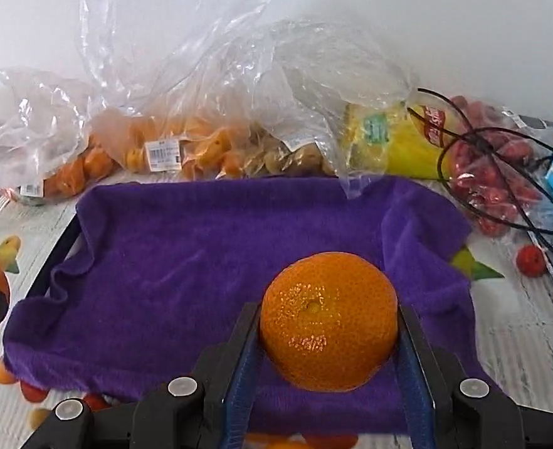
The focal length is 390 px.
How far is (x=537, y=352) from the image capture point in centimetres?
22.3

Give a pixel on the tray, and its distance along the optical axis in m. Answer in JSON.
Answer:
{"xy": [220, 266], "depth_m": 0.330}

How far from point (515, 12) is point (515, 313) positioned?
1.174 ft

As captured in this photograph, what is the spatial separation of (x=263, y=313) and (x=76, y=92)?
0.342m

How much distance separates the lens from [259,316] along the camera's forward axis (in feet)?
0.354

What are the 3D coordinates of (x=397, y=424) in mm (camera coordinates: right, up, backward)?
(69, -120, -202)

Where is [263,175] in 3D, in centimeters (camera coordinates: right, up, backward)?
(-1.5, 5.2, -41.0)

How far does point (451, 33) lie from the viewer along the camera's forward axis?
0.390 meters

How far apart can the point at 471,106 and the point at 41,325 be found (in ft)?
1.664

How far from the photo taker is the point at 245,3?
0.285 meters

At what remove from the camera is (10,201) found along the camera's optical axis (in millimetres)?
475

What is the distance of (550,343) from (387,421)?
140mm

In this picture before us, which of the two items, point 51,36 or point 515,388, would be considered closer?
point 515,388

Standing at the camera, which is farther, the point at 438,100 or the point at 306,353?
the point at 438,100

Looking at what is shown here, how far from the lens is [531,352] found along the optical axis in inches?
8.85

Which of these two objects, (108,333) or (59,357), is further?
(108,333)

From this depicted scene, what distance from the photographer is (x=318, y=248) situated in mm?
331

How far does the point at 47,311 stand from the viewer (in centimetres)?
29.7
